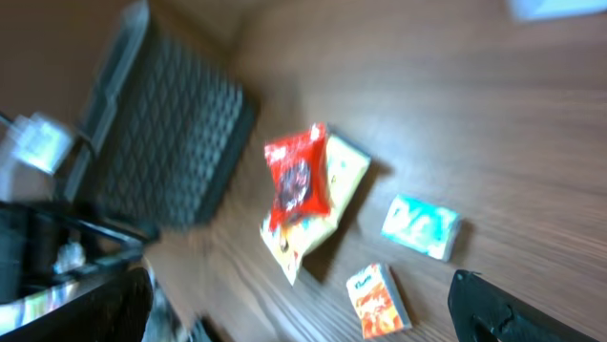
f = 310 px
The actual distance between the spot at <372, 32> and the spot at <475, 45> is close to 0.185 m.
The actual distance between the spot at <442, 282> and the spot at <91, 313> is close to 0.345 m.
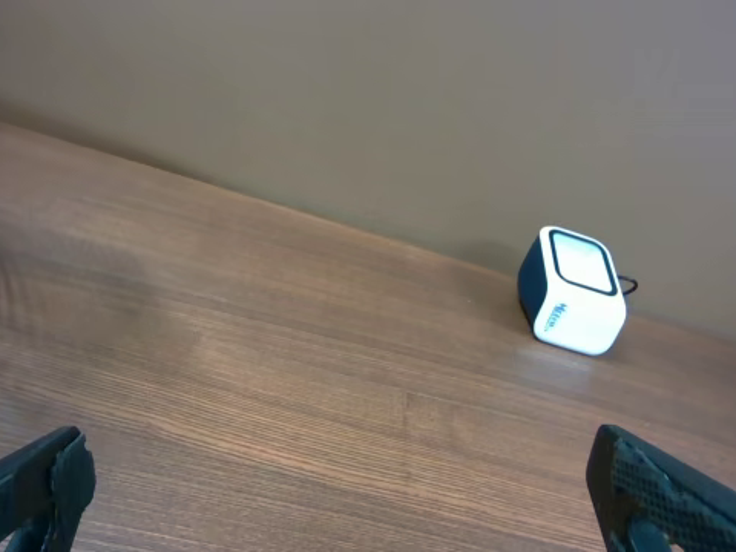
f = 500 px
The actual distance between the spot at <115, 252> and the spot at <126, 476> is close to 0.226 m.
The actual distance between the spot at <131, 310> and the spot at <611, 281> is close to 0.470 m.
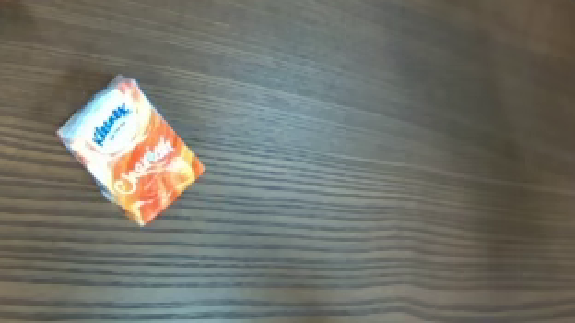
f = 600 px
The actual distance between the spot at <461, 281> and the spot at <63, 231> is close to 0.380 m.
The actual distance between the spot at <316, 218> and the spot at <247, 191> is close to 0.068 m.
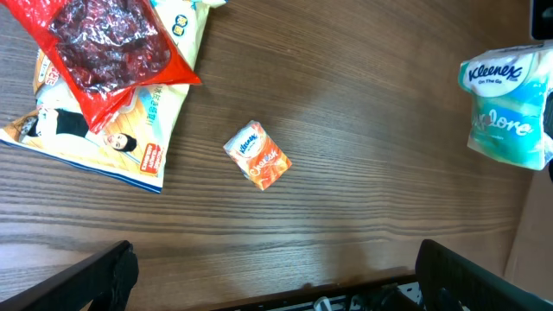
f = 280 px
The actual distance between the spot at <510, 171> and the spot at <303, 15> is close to 0.682 m.
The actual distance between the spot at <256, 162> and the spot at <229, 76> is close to 0.107 m.
